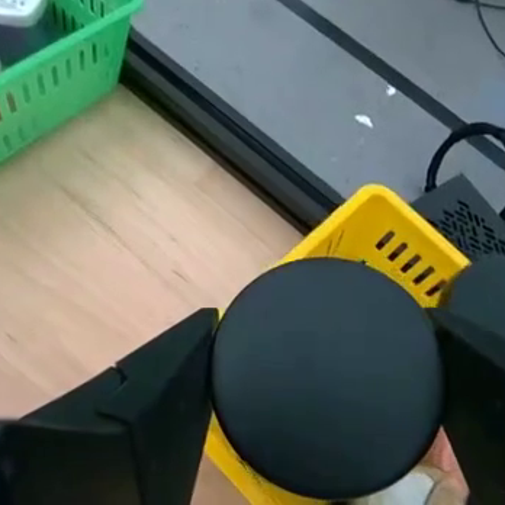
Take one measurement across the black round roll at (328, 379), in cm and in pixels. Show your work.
Actual span ≈ 4.1 cm
Edges: (212, 379), (441, 379)
Span in the image = 441 − 212 = 229 px
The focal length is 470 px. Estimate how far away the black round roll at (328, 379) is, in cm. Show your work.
Distance = focal length × actual span ÷ span in the image = 470 × 4.1 ÷ 229 = 8.4 cm
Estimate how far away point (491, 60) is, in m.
1.624
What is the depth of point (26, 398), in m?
0.180
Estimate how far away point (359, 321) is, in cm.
8.6
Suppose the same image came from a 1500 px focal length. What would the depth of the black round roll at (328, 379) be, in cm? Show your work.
Distance = focal length × actual span ÷ span in the image = 1500 × 4.1 ÷ 229 = 26.9 cm
